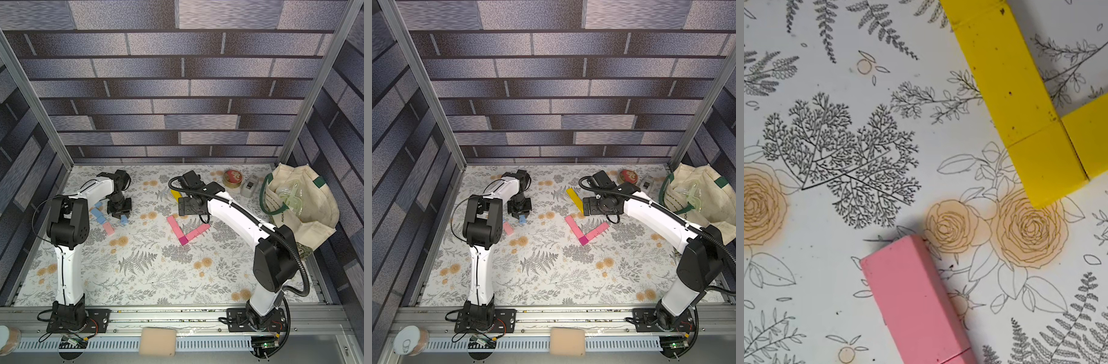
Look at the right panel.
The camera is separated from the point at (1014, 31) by 24.1 centimetres.
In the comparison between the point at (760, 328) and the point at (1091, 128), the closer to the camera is the point at (1091, 128).
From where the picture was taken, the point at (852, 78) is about 28.7 centimetres away.
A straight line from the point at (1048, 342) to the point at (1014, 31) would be 14.7 centimetres long.
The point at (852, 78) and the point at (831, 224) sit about 7.3 centimetres from each other.
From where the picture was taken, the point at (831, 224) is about 28.1 centimetres away.
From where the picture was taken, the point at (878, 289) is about 25.2 centimetres away.
